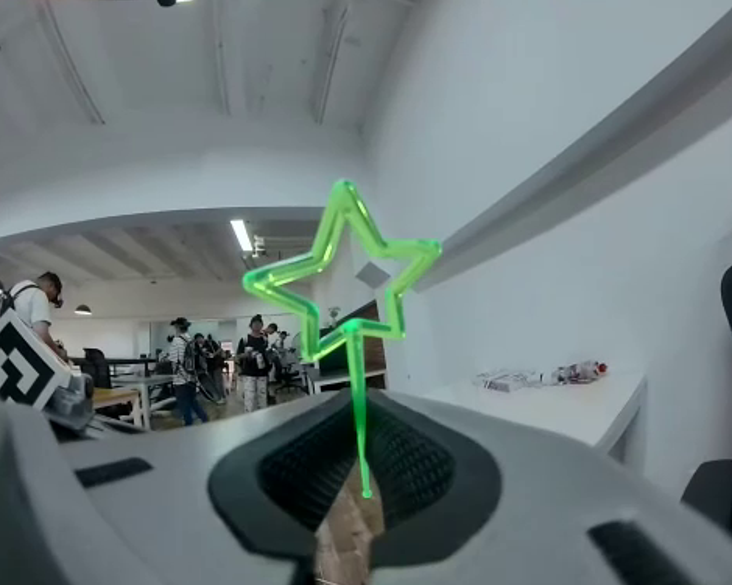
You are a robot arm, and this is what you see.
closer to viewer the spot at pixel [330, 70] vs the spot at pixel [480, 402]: The spot at pixel [480, 402]
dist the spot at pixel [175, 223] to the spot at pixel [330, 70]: 6.1 feet
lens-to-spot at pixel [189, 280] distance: 18.2 feet
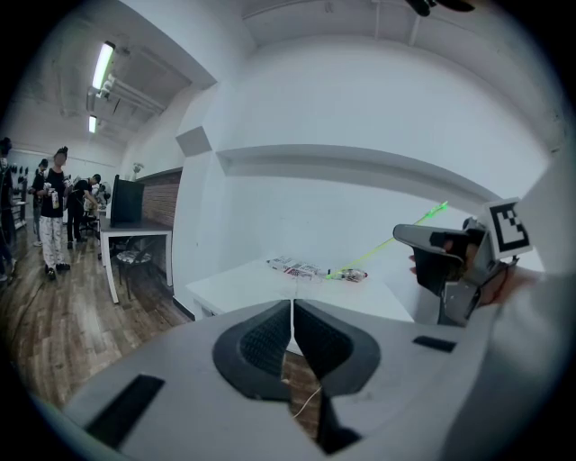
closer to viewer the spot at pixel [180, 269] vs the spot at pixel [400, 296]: The spot at pixel [400, 296]
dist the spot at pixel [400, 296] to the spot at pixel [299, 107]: 4.5 feet
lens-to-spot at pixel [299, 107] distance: 2.3 feet
